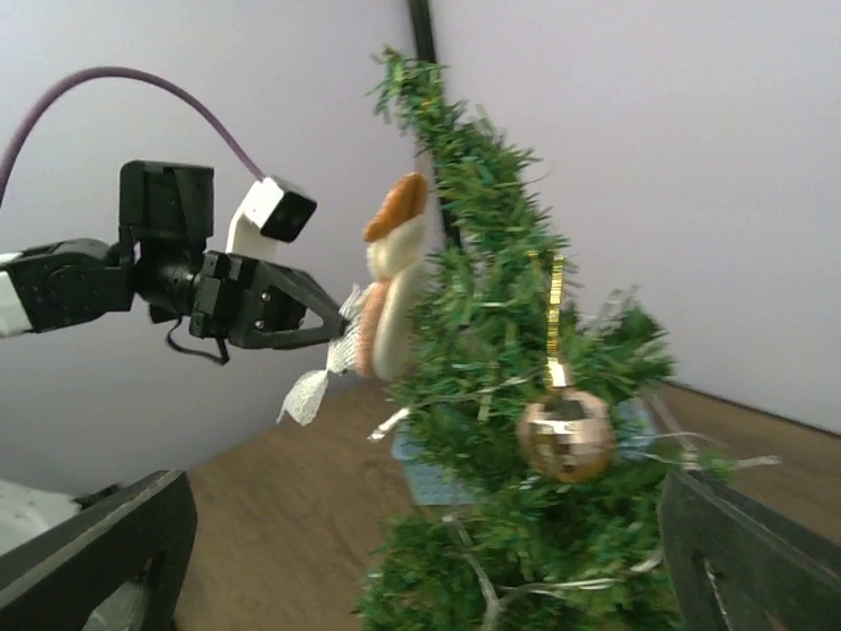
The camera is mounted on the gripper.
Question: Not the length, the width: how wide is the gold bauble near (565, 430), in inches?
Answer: 1.4 inches

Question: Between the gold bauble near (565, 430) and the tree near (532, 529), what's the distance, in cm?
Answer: 6.1 centimetres

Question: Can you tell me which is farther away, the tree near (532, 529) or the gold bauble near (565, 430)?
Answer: the tree

